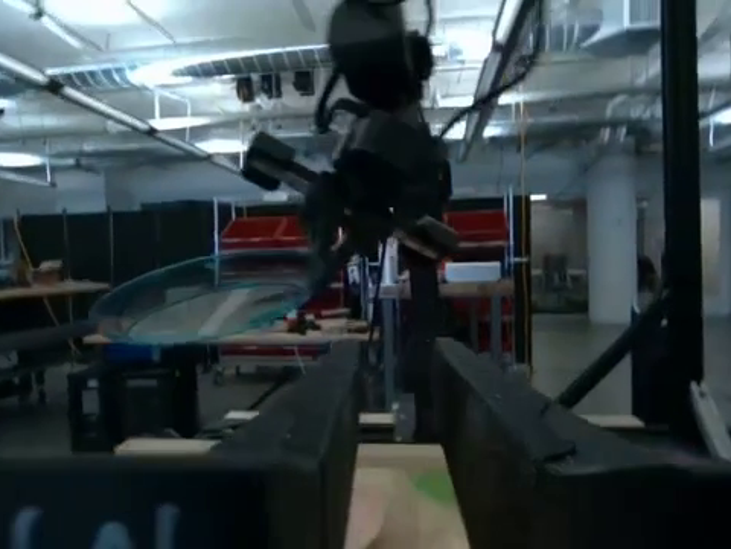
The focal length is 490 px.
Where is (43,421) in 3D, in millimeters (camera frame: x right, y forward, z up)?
(-2535, 3800, -1157)

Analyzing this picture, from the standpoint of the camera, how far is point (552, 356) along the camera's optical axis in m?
4.227

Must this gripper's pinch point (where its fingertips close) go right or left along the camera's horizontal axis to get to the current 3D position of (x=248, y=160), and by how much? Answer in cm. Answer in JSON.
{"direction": "left", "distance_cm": 10.0}

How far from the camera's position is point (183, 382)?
11.039 ft

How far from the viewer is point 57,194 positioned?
209.76 inches

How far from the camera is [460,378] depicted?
0.283 feet

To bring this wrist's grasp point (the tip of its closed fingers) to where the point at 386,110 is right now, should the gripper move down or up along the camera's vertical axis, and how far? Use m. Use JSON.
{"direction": "up", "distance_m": 0.159}

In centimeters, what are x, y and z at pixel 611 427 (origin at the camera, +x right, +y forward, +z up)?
(39.5, 78.9, -24.6)

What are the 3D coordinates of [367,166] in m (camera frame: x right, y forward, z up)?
(0.002, 0.375, 0.081)

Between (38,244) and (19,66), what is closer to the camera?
(19,66)

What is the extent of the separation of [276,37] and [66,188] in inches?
119.30

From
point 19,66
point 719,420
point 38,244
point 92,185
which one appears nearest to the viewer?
point 719,420

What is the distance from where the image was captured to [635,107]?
5007 millimetres

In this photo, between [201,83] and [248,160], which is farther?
[201,83]

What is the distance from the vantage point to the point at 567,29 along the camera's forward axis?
3809mm

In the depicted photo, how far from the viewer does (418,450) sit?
0.744 meters

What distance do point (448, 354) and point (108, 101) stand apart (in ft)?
18.616

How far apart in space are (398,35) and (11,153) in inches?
253.18

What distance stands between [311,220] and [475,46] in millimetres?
4333

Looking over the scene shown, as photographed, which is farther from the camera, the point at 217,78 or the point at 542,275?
the point at 542,275

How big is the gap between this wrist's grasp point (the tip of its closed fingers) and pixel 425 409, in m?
0.687

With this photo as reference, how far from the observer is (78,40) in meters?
4.059

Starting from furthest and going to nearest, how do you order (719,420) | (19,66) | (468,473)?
1. (19,66)
2. (719,420)
3. (468,473)

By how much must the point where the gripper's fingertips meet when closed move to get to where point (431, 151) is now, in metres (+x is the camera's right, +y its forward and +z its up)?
(0.041, 0.266, 0.113)

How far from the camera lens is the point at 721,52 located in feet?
14.096

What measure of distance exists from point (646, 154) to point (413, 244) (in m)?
5.602

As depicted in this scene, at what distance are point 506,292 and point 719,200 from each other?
3603mm
